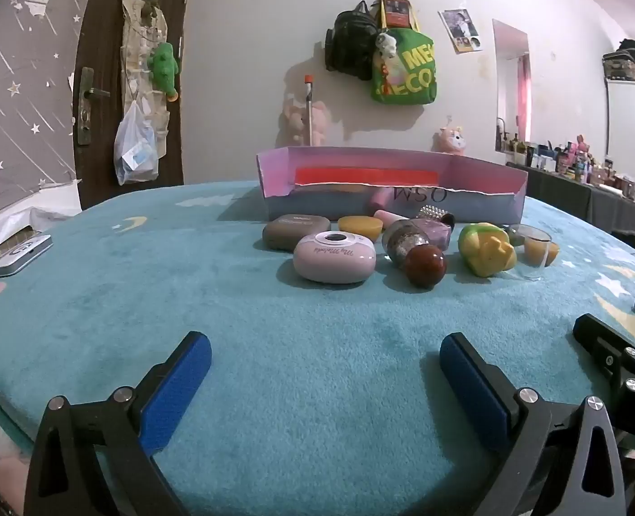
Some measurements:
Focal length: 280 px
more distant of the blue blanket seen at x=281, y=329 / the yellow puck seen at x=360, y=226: The yellow puck
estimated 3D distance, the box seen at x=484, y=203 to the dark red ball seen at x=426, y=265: 18 centimeters
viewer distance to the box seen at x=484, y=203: 26 centimeters
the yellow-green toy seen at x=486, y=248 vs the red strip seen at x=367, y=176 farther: The red strip
